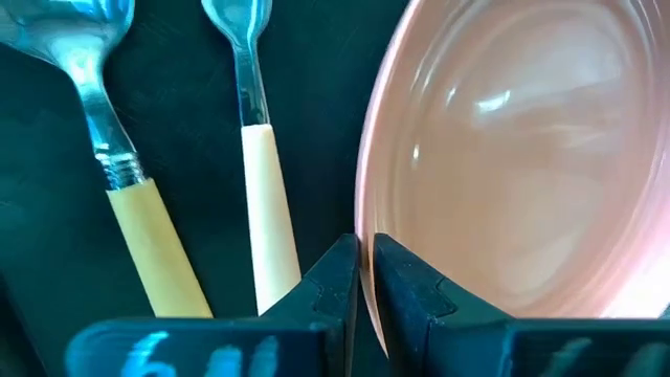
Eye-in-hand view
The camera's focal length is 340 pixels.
Q1. How far would my fingertips travel in a straight line to get to the spoon at (68, 31)?
[a] 10.5 centimetres [b] 5.2 centimetres
A1. [a] 10.5 centimetres

